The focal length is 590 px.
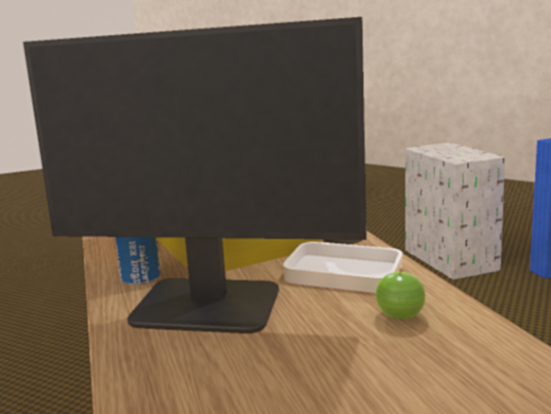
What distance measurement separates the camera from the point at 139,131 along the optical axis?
88.9 cm

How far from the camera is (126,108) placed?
0.88m

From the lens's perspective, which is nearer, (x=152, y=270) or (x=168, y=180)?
(x=168, y=180)

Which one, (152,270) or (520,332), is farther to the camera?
(152,270)

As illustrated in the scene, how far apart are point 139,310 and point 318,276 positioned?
11.89 inches

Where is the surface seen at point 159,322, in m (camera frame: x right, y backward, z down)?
(-0.176, -0.893, 0.175)

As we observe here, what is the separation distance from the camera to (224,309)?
92.6 cm

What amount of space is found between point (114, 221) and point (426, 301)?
1.670 feet

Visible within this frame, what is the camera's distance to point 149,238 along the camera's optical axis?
1.04 metres

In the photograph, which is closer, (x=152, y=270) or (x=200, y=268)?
(x=200, y=268)

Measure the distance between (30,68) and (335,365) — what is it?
629 mm

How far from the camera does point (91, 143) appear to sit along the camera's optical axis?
0.91 meters

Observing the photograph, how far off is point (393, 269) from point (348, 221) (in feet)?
0.57

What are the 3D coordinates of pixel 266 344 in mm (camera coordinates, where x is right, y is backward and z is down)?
(-13, -839, 192)

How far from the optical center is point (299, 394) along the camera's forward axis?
0.72 metres

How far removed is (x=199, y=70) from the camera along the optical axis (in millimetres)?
846

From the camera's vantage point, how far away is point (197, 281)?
0.96 m
